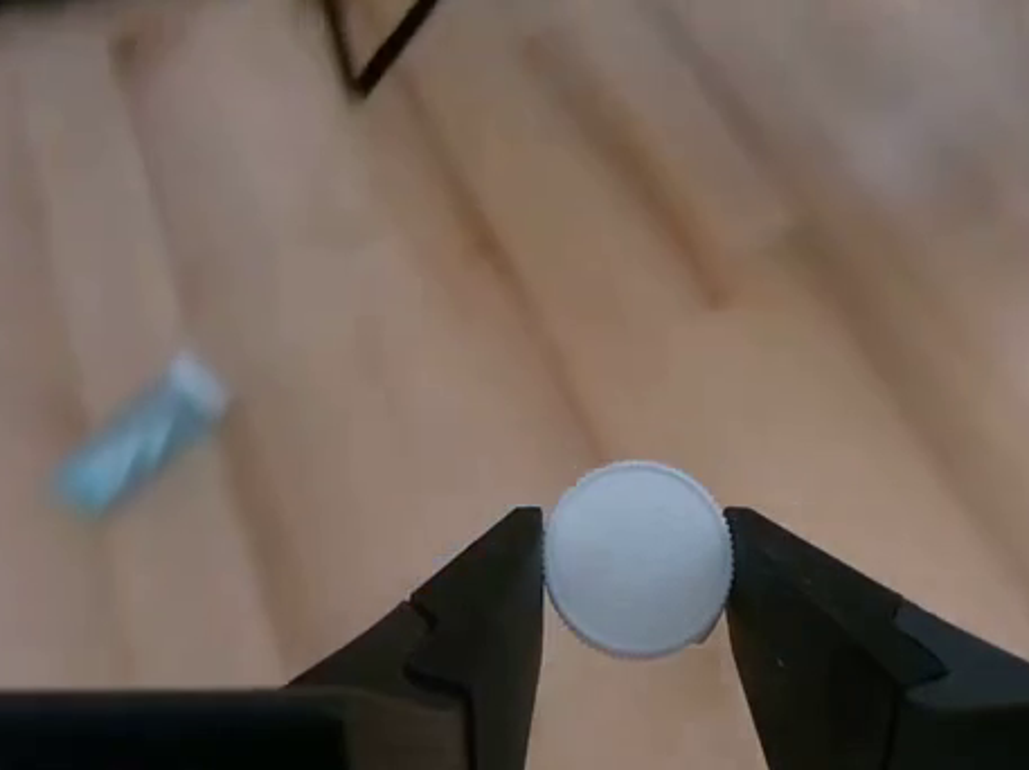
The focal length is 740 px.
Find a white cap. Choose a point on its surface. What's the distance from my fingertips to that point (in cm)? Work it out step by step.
Where the fingertips would meet: pixel (641, 532), depth ≈ 10.9 cm
White cap: pixel (638, 536), depth ≈ 9.8 cm
Forward = object depth - fingertip depth = 9.8 - 10.9 = -1.1 cm
Right of the fingertips ≈ -0.1 cm
Down from the fingertips ≈ -0.1 cm
Total distance = √(forward² + right² + down²) = √((-1.1)² + (-0.1)² + (-0.1)²) = 1.1 cm
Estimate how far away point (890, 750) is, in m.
0.061
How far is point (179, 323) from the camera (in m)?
0.312
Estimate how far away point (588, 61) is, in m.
0.388
